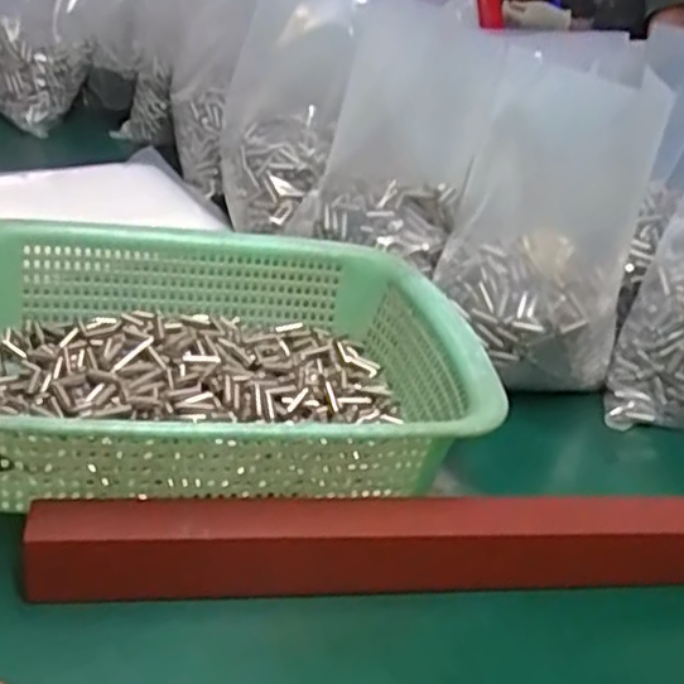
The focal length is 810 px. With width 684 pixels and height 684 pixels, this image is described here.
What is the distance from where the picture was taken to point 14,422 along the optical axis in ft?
1.041

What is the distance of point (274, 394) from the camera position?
45.6 cm

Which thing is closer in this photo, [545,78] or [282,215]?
[545,78]

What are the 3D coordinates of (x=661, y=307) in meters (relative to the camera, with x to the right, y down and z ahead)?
(0.208, -0.023, 0.537)

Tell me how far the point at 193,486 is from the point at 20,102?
61.3 cm

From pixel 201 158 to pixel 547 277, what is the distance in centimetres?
37.8

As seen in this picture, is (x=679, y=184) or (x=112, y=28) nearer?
(x=679, y=184)

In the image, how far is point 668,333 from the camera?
0.532 metres

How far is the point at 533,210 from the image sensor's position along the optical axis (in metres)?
0.548

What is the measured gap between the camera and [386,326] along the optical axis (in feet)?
1.749

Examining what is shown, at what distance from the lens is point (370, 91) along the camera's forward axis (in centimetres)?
55.0

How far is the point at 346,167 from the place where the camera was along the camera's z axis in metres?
0.589

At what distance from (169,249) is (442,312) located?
0.179m

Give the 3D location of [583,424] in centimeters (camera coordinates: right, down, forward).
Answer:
(16.3, 5.6, 55.6)

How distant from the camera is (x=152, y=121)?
0.836 meters

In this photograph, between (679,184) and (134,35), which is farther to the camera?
(134,35)

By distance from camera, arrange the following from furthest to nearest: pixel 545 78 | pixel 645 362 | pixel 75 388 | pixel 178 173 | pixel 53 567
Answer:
pixel 178 173 > pixel 645 362 > pixel 545 78 > pixel 75 388 > pixel 53 567

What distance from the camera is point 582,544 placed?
1.289 ft

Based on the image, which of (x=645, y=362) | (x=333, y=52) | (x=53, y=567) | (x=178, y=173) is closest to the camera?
(x=53, y=567)

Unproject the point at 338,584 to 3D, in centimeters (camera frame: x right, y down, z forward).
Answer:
(-0.2, 11.3, 37.8)

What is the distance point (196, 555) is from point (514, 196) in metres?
0.318

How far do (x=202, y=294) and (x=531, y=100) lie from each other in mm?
240

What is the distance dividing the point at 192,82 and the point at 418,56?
266 mm
